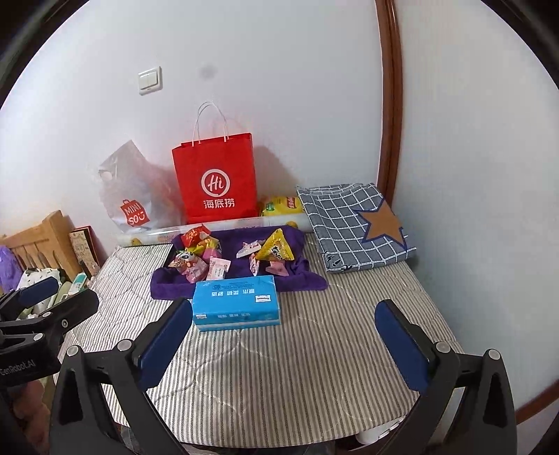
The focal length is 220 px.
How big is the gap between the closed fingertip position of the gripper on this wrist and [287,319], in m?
0.29

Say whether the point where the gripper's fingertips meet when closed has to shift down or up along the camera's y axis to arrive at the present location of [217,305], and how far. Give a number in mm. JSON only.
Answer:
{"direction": "down", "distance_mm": 78}

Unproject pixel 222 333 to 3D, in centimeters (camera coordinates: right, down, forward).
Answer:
(-11.5, 17.6, 36.3)

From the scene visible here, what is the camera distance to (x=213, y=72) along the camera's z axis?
0.49 meters

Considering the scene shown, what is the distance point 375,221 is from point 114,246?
3.468ft

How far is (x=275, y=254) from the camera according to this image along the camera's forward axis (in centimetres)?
46.0

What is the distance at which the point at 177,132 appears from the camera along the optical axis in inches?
22.63

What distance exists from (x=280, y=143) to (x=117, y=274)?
2.117 feet

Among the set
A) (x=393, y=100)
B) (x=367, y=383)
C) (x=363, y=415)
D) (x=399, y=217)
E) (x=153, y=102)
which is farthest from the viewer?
(x=399, y=217)

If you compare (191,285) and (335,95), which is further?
(335,95)

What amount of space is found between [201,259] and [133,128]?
532 mm

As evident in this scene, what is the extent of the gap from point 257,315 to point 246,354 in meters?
0.07

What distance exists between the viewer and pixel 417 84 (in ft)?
1.42

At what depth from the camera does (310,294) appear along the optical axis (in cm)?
44.1

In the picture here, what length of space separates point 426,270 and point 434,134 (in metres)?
0.41

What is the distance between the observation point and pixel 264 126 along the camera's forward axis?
1.999 feet

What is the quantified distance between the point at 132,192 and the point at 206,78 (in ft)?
1.35

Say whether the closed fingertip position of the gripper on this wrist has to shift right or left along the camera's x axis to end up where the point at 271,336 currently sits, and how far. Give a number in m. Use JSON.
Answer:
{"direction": "left", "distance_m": 0.024}

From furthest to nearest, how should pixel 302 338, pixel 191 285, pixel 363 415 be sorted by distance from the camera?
pixel 191 285
pixel 302 338
pixel 363 415

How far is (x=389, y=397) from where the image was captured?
0.795 ft

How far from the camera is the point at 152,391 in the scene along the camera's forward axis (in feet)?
0.80

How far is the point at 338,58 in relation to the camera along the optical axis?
0.49 metres

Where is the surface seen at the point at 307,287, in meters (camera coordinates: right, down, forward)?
(0.049, 0.104, 0.447)

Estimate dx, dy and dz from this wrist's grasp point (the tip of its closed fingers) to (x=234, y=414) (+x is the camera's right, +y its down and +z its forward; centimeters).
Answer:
(-7.4, 22.4, 10.5)

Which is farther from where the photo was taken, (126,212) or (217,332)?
(126,212)

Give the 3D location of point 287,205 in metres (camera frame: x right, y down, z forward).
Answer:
(0.009, -0.104, 0.685)
